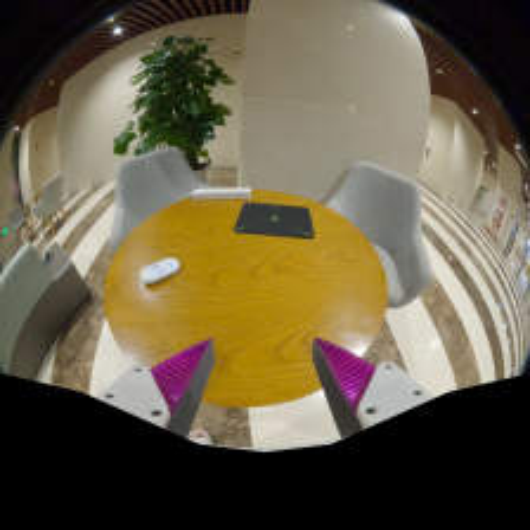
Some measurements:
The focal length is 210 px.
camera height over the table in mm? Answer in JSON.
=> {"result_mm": 349}
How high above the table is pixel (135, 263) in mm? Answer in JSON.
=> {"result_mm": 0}
